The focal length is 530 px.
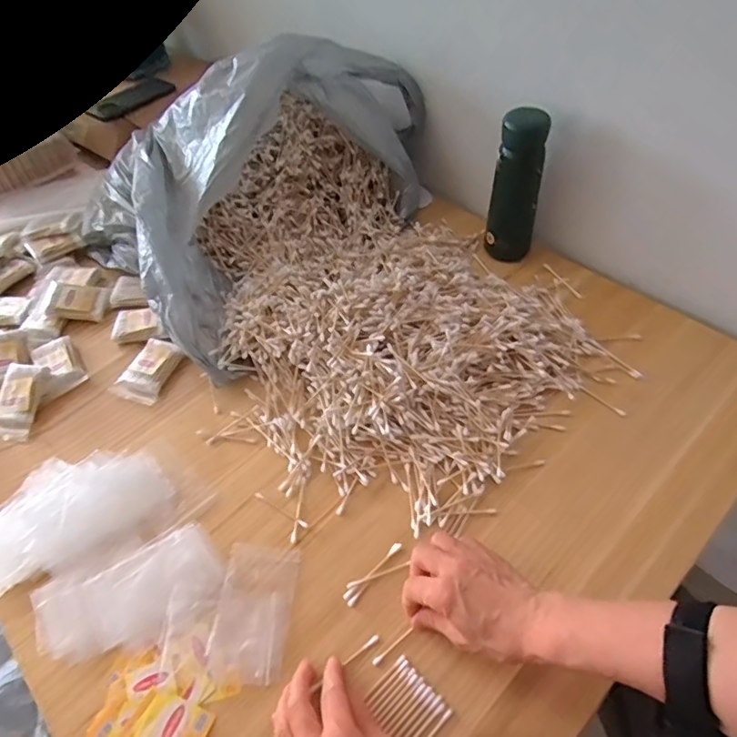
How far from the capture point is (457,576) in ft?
1.32

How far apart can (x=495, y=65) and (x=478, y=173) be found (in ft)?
0.46

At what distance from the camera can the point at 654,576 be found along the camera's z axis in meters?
0.46

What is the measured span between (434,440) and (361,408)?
0.08 metres

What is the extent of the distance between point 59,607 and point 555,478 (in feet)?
1.56

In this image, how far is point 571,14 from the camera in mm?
513

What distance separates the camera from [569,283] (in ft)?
2.13

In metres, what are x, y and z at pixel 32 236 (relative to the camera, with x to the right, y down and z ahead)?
(-0.498, -0.196, 0.780)

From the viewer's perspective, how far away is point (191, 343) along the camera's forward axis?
599mm

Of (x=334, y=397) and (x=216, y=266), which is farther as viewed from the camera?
(x=216, y=266)

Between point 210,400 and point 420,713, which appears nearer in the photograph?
point 420,713

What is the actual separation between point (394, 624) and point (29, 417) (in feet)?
1.54

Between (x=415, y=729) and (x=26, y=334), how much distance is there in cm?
63.4

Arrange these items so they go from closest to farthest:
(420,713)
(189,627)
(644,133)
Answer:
(420,713)
(189,627)
(644,133)

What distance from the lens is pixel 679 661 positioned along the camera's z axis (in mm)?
315

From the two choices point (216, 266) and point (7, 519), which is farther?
point (216, 266)

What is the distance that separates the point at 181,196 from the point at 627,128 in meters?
0.54

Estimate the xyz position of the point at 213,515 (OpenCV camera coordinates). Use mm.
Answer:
(-153, 145, 519)

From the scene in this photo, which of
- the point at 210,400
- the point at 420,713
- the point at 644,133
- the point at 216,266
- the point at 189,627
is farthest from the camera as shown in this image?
the point at 216,266

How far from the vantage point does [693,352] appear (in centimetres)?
56.6

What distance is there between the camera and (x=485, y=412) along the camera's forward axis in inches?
21.80

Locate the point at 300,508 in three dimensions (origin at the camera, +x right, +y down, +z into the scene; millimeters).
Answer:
(-68, 139, 525)

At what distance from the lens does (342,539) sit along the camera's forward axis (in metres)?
0.50
